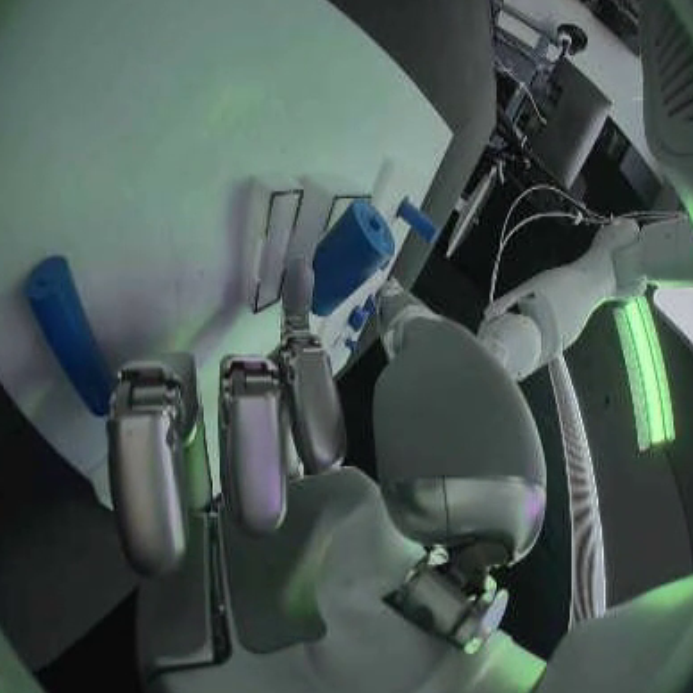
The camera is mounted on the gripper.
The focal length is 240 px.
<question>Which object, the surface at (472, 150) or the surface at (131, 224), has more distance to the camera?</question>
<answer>surface at (472, 150)</answer>
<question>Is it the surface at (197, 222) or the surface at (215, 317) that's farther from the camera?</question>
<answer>surface at (215, 317)</answer>
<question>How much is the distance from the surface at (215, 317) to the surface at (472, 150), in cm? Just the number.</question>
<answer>49.3</answer>
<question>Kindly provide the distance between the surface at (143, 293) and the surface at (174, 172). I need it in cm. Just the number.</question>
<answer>3.7</answer>
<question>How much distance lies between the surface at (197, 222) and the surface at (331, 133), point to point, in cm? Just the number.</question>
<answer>7.0</answer>
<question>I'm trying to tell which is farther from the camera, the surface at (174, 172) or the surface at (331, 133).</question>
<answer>surface at (331, 133)</answer>
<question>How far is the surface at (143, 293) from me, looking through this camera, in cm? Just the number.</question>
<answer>6.8</answer>
